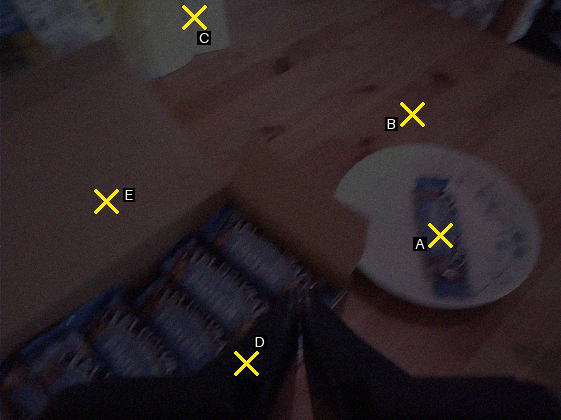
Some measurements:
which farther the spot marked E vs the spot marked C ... The spot marked C.
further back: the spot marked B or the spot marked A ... The spot marked B.
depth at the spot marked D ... 84 millimeters.
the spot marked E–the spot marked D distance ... 263 millimeters.
